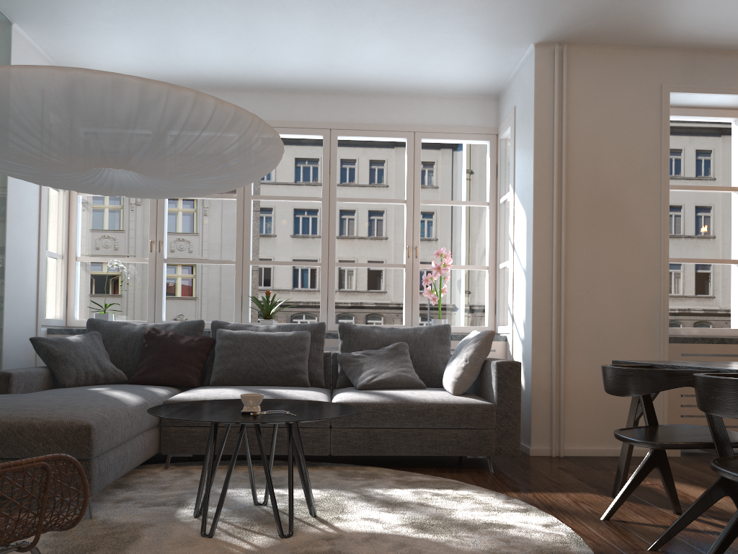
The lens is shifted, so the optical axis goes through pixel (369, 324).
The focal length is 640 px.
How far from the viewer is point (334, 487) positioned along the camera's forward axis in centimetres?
321

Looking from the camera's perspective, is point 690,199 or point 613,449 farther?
point 690,199

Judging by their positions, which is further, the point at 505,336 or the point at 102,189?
the point at 505,336

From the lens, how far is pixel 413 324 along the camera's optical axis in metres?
5.21

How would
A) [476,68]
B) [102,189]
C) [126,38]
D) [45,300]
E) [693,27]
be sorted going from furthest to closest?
1. [45,300]
2. [476,68]
3. [126,38]
4. [693,27]
5. [102,189]

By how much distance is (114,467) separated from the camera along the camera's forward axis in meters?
2.88

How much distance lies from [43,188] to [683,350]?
465cm

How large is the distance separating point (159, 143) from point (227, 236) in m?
59.9

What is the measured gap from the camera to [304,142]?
6043 centimetres

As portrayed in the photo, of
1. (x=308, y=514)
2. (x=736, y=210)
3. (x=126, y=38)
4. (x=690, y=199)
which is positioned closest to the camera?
(x=308, y=514)

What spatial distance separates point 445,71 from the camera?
15.7 feet

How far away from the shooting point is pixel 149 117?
2.26 metres

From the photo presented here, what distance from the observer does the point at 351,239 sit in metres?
59.8

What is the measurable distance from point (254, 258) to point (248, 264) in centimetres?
5612

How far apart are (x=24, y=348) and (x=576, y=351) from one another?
12.4ft

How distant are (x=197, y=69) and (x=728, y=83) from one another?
3.83 meters

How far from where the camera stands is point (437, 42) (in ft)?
14.2

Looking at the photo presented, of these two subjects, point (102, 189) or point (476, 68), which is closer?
point (102, 189)

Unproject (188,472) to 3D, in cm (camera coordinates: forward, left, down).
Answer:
(352, 100, 82)

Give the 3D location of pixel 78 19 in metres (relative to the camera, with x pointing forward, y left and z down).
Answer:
(4.09, 1.86, -1.96)

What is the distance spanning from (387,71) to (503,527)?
3554 mm

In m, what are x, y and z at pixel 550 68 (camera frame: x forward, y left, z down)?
(4.34, -1.24, -1.75)

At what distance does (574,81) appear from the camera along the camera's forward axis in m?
4.35
